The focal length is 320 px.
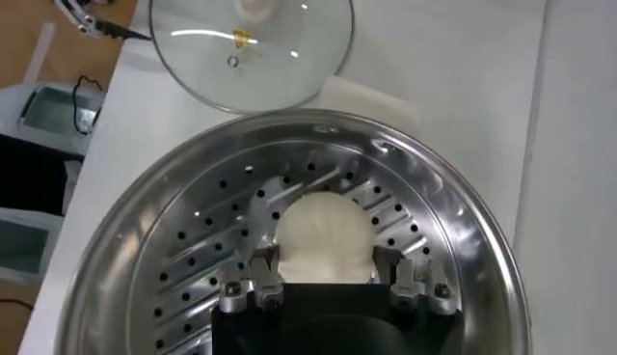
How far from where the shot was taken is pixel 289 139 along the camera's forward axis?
0.844 ft

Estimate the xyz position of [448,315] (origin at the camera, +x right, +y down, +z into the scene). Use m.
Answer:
(0.063, 0.062, 0.147)

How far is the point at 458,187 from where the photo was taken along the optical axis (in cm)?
22.7

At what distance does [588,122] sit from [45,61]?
62.05 inches

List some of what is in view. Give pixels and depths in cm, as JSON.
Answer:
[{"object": "perforated tray", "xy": [194, 281], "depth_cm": 26.0}, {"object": "bun", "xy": [325, 237], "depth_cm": 23.1}]

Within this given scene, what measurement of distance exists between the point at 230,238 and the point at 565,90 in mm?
541

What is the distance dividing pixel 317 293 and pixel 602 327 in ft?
1.68

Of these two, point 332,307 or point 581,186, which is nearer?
point 332,307

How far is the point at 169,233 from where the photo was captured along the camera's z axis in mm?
255

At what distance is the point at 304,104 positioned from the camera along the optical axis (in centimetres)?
44.7

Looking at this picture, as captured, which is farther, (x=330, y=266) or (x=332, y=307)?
(x=330, y=266)

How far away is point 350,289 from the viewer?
0.536 feet

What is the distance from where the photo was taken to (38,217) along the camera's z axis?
857 millimetres

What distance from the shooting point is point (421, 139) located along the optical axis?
0.46 m

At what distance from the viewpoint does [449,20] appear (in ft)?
1.60

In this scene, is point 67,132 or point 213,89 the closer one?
point 213,89

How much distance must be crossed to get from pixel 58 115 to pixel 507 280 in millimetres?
1179

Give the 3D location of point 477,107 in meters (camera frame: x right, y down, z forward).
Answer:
(0.246, -0.109, 0.472)
